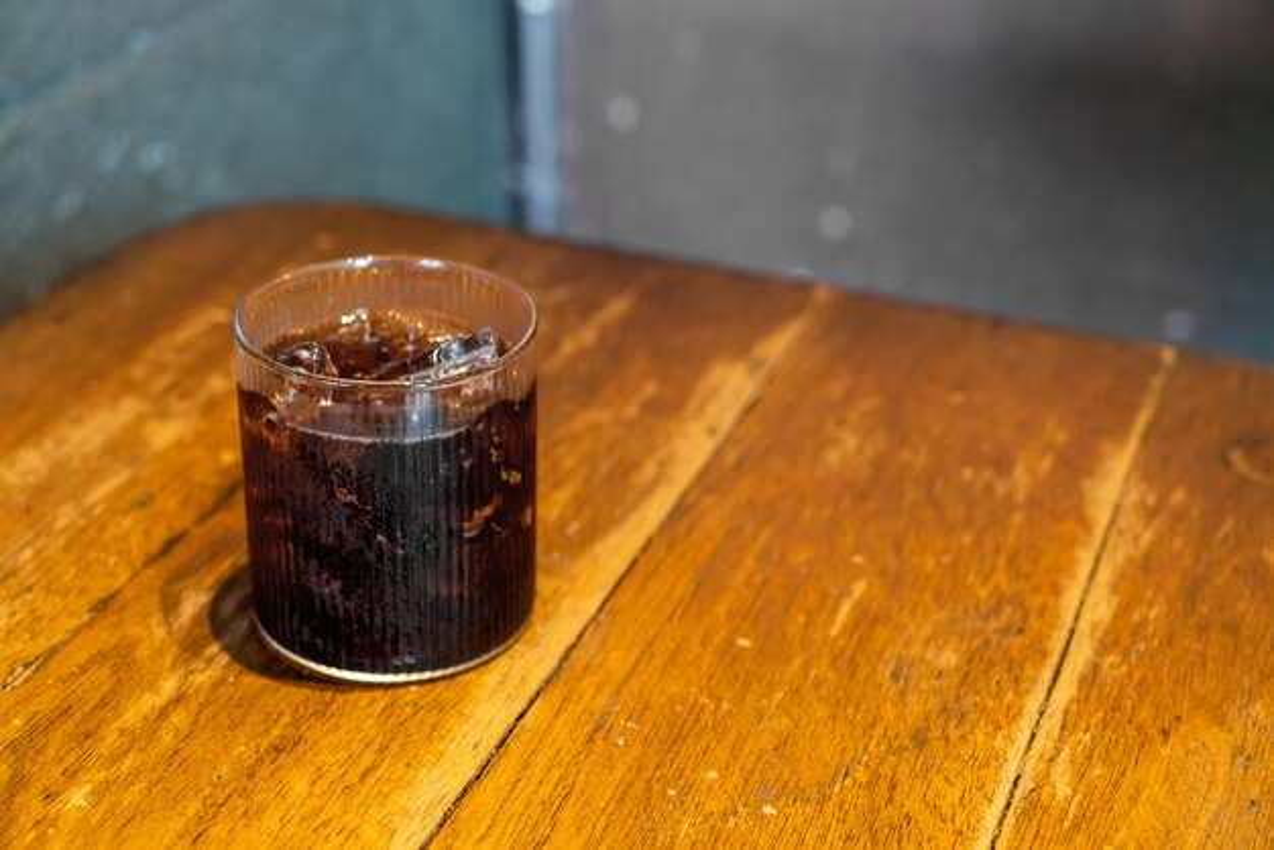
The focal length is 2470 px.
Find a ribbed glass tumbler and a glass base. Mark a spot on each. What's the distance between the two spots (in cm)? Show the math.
Ribbed glass tumbler: at (389, 464), depth ≈ 63.5 cm
Glass base: at (377, 676), depth ≈ 66.2 cm
Offset across the image ≈ 5.8 cm
Depth offset = 66.2 - 63.5 = 2.7 cm
Straight-line distance = √(offset across the image² + depth offset²) = √(5.8² + 2.7²) = 6.4 cm
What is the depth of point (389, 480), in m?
0.636
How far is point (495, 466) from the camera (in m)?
0.652
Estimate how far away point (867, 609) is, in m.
0.706
